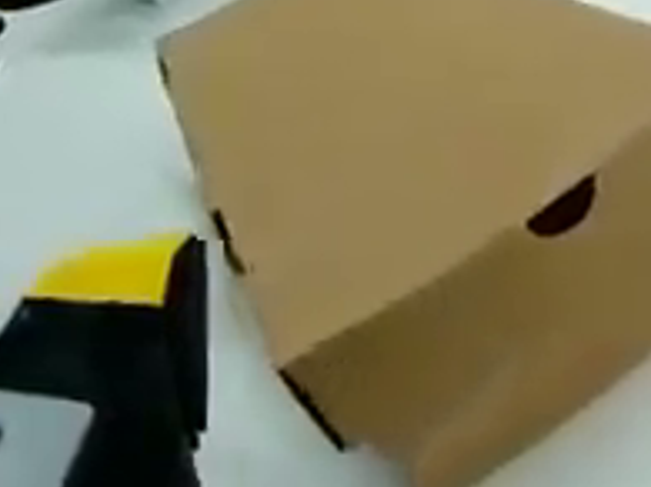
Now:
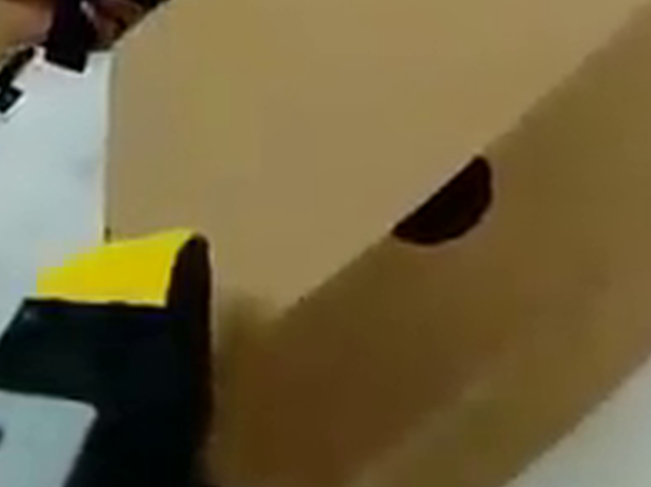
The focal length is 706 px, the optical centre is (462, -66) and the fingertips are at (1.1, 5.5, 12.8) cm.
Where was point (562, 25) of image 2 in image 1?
[611, 99]
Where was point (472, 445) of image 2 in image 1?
[496, 424]
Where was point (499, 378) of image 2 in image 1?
[524, 371]
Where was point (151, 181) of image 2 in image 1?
[232, 175]
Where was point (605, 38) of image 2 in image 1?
out of view
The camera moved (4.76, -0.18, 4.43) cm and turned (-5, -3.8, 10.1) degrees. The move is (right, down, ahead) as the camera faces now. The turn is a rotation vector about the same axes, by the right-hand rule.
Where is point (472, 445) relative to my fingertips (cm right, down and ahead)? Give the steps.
Match in image 1: (496, 424)
Lens distortion: too large to triangulate
Depth ~ 13.3 cm
Right of the camera ~ 0.2 cm
Down from the camera ~ 12.0 cm
Offset = (right, down, depth) - fingertips = (0.2, 12.0, 13.3) - (1.1, 5.5, 12.8) = (-0.9, 6.5, 0.5) cm
Would the fingertips close on that exact spot? no
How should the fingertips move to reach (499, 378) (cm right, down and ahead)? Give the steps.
Match in image 1: (524, 371)
Lens distortion: too large to triangulate
Depth ~ 13.3 cm
Right of the camera ~ 0.8 cm
Down from the camera ~ 9.8 cm
Offset = (right, down, depth) - fingertips = (0.8, 9.8, 13.3) - (1.1, 5.5, 12.8) = (-0.3, 4.3, 0.5) cm
Would the fingertips close on that exact spot? no
